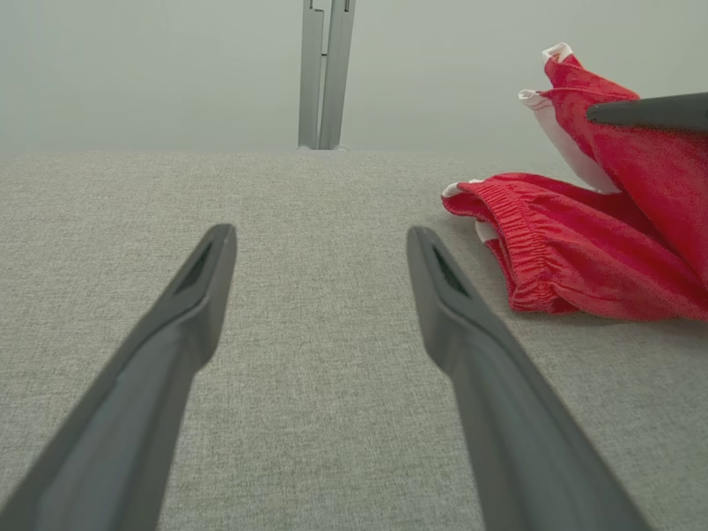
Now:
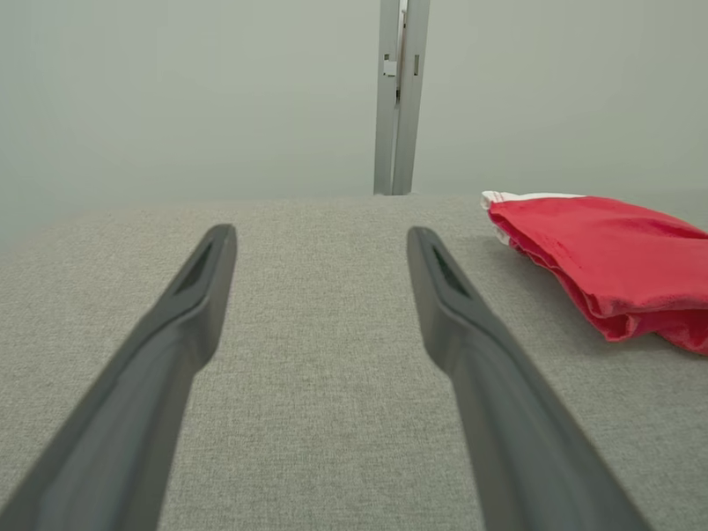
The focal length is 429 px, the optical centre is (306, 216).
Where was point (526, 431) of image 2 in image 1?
on the gripper
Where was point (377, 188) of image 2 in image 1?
[302, 138]
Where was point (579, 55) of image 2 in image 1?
[522, 1]
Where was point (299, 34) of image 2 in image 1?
out of view
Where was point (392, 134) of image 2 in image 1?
[319, 78]
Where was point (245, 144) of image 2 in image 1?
[149, 82]
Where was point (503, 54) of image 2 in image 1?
out of view
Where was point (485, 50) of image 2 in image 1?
out of view
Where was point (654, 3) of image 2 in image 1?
out of view
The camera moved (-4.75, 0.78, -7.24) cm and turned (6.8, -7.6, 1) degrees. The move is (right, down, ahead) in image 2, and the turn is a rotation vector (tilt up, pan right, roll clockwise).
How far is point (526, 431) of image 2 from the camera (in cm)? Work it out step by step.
In image 1: it moves with the camera, so can't triangulate
Depth ≈ 6.1 cm
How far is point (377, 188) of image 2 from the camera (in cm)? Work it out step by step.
In image 1: (302, 138)
Lens distortion: small
Corrected for the turn = (302, 138) rotated by (-6.8, 7.6, -1) degrees = (358, 189)
Disparity in x = 358 - 377 = -19 px
Pixels from centre = 358 - 306 = 52 px
Depth = (focal length · move right - pixels from centre · move ahead) / disparity = (429 · (-4.75) - 52 · (-7.24)) / (-19) = (-2037.75 - (-376.48)) / (-19) = -1661.27 / (-19) = 87.4 cm
